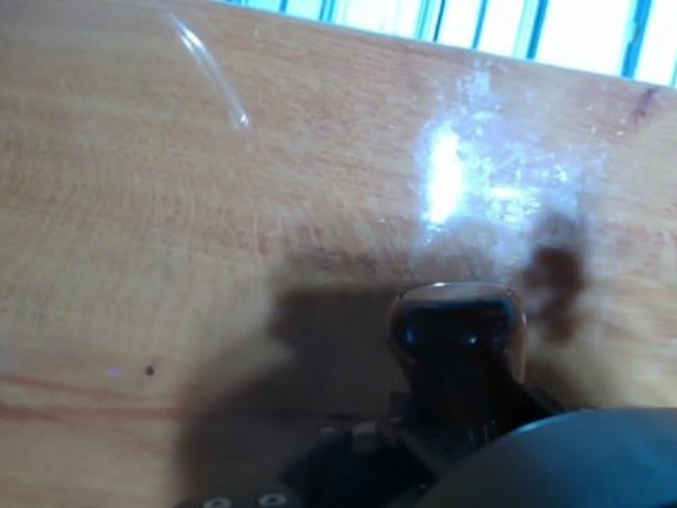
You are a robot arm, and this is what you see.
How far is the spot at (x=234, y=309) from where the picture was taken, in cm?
30.3 cm
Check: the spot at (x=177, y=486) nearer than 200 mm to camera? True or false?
false
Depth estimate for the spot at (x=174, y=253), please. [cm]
30.5 cm
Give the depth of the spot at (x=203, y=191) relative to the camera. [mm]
302 mm
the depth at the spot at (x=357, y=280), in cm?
29.8 cm
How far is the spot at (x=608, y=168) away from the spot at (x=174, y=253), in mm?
204 mm
